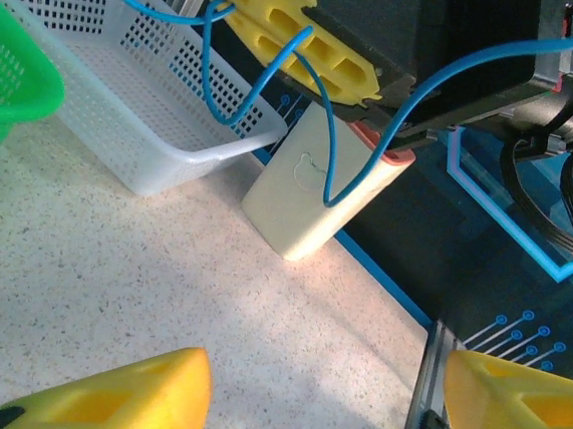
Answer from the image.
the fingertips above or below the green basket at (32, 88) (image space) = below
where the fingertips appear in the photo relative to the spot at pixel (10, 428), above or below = above
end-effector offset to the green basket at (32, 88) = left 26cm, up 3cm, forward 28cm
